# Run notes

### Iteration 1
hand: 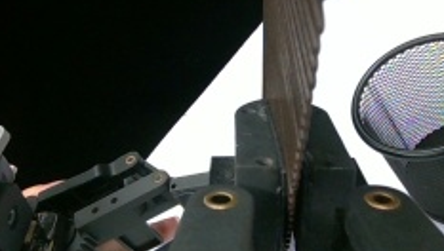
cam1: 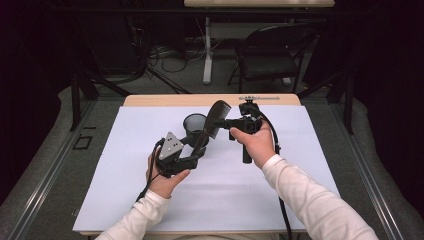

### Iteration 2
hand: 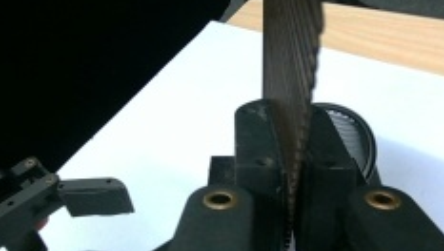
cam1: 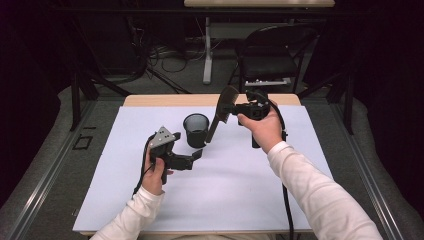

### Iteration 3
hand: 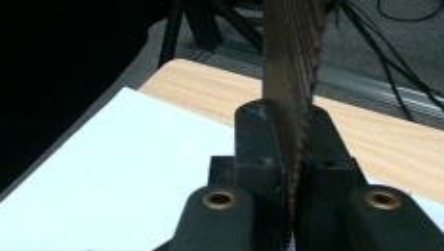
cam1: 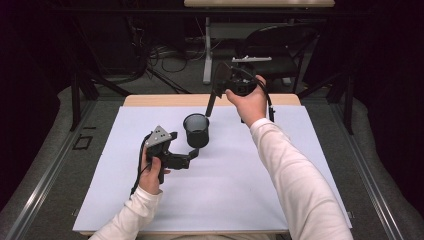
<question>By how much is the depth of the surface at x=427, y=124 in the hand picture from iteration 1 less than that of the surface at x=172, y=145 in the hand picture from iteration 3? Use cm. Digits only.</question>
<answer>19</answer>
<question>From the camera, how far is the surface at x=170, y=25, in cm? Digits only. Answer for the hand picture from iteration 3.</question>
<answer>148</answer>
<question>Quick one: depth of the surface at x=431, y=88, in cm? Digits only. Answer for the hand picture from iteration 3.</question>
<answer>125</answer>
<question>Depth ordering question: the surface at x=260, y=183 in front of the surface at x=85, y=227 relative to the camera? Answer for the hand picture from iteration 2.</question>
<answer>Yes</answer>
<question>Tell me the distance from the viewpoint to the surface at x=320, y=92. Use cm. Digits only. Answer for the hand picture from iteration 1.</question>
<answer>42</answer>
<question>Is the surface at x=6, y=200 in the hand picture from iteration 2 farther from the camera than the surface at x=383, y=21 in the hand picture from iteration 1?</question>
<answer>No</answer>
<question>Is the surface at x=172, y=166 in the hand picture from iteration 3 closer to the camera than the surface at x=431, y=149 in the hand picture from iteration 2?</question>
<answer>No</answer>
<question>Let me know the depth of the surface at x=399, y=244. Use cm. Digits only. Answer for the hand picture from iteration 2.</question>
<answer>6</answer>
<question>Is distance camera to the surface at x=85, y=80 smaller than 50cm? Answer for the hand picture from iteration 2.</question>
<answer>No</answer>
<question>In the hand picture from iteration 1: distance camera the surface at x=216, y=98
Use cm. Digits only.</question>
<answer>53</answer>
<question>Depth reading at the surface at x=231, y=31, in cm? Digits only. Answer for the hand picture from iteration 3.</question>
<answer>181</answer>
